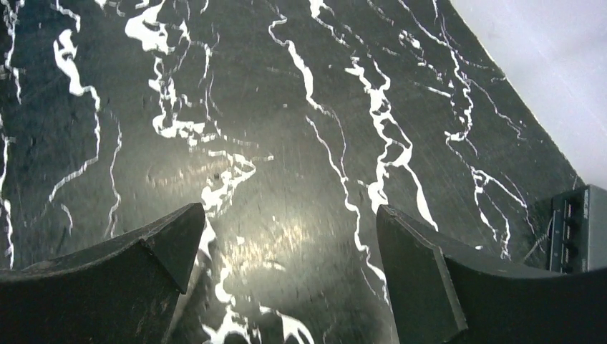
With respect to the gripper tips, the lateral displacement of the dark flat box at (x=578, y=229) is 16.6 cm right.
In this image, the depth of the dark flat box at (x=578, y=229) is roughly 17.6 cm.
